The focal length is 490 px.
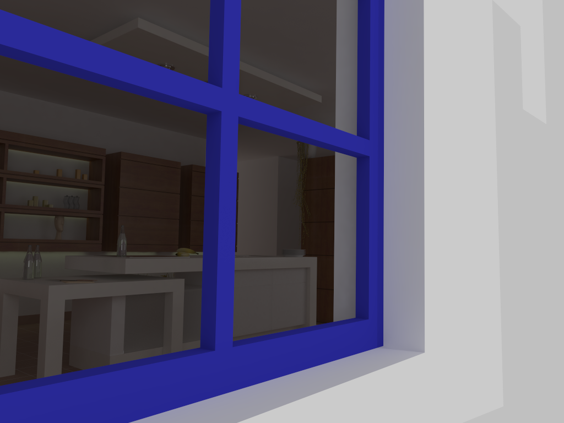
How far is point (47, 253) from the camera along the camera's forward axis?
5.52 meters

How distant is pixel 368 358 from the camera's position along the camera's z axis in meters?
0.84

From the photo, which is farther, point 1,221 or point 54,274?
point 54,274

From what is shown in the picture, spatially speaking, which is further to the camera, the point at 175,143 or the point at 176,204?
the point at 175,143

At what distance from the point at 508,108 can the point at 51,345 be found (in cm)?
271

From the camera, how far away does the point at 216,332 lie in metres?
0.62

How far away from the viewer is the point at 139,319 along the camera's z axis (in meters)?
3.43

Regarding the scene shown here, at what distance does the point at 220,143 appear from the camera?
0.63m

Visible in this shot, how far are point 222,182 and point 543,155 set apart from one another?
4.79ft

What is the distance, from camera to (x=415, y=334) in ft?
2.97

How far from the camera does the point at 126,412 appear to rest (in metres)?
0.52

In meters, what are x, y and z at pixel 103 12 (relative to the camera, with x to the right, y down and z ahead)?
(-1.24, -1.38, 3.39)

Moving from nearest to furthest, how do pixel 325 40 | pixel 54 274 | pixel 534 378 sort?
pixel 534 378 → pixel 325 40 → pixel 54 274

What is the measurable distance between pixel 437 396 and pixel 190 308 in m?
3.06

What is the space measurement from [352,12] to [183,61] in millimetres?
3104

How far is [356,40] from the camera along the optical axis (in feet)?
3.39

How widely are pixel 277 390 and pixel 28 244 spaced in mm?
5079

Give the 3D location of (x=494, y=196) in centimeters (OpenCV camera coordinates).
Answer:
(54, -4, 124)

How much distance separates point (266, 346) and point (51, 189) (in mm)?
5482

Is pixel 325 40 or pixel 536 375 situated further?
pixel 325 40

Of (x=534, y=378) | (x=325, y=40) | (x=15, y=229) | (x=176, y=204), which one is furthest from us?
(x=176, y=204)

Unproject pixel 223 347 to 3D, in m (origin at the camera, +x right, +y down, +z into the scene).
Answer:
(-0.07, 0.17, 0.62)

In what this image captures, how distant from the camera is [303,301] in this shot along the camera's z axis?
15.5 ft
